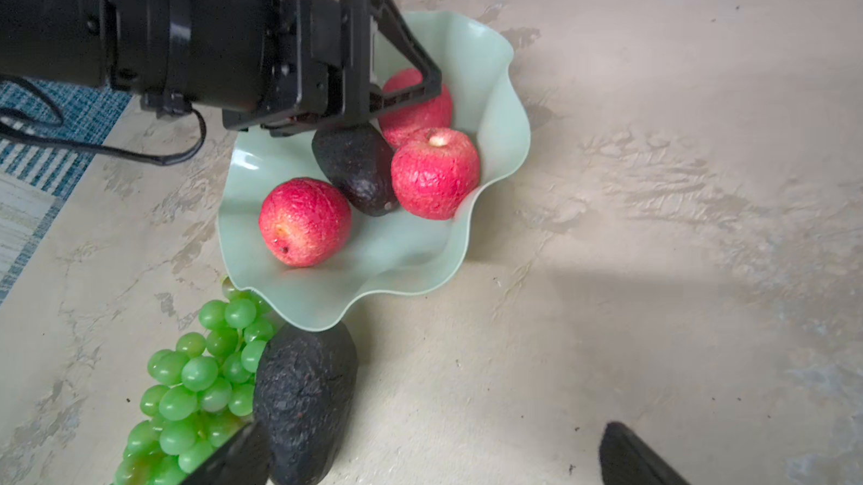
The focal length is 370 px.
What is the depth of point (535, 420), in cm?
19.5
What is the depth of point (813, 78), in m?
0.212
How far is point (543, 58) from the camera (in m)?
0.294
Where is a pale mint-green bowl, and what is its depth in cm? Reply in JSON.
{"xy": [402, 254], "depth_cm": 26.2}
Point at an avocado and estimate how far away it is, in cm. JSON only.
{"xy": [307, 364], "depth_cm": 19.6}
